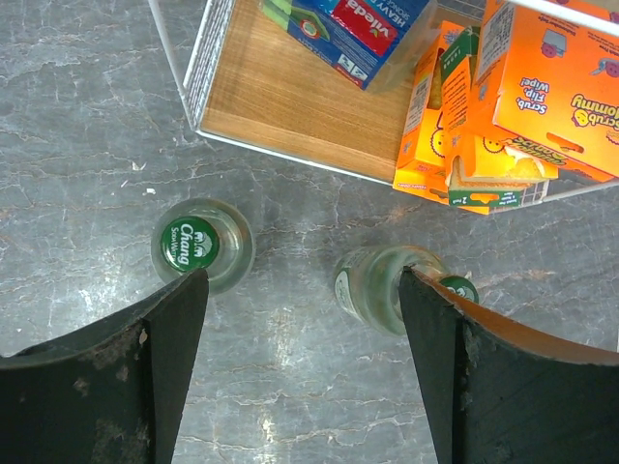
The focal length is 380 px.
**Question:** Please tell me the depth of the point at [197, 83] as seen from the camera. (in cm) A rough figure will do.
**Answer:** 31cm.

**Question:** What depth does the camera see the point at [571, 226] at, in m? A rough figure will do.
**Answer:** 0.40m.

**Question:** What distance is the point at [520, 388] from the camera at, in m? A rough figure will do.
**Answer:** 0.07m.

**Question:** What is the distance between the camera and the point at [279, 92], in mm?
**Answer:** 347mm.

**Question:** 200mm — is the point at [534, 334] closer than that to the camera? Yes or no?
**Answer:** Yes.

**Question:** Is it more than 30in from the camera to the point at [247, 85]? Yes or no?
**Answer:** No.

